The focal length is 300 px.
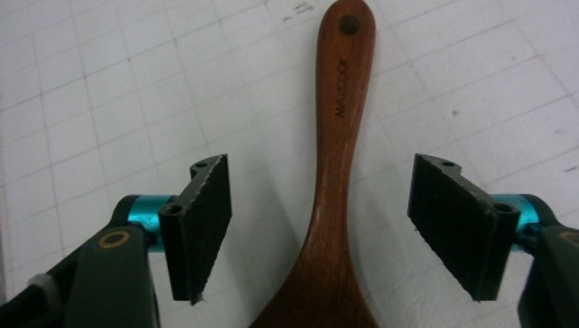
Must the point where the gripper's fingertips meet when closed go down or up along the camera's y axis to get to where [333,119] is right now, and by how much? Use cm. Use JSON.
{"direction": "up", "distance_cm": 2.3}

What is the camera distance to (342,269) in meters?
0.088

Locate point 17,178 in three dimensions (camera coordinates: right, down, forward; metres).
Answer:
(-0.123, 0.007, 0.133)

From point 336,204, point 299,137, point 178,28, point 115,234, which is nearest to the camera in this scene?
point 115,234

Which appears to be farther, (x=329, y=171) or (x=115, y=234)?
(x=329, y=171)

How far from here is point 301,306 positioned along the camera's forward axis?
83 mm

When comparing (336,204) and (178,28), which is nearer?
(336,204)

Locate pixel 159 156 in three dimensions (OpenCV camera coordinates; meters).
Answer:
(-0.056, -0.003, 0.127)

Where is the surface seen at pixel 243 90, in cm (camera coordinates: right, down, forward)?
(-2.0, -3.2, 13.1)

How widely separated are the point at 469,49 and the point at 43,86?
0.198m

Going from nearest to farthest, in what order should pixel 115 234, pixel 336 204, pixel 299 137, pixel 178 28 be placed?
pixel 115 234 < pixel 336 204 < pixel 299 137 < pixel 178 28

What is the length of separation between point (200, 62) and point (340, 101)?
7.1 centimetres

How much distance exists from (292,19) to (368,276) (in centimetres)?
11.5

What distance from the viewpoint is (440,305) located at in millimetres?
100

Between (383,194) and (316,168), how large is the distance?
27 mm

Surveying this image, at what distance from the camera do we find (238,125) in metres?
0.127

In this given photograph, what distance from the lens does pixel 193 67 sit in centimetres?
13.7

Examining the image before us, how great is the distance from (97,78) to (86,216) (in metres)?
0.066

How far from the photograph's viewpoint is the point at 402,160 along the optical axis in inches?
4.52

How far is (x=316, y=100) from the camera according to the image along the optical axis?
116 mm

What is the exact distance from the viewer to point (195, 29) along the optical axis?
5.63 inches

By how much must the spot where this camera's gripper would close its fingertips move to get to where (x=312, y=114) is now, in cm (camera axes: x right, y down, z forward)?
(0.1, -2.7, 1.2)

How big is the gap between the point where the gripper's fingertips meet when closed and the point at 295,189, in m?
0.008

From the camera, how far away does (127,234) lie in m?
0.065

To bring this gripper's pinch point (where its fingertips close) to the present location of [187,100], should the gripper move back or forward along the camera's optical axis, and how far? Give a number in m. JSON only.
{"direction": "forward", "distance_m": 0.020}

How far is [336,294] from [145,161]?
0.095 m

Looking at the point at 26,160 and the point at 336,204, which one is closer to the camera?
the point at 336,204
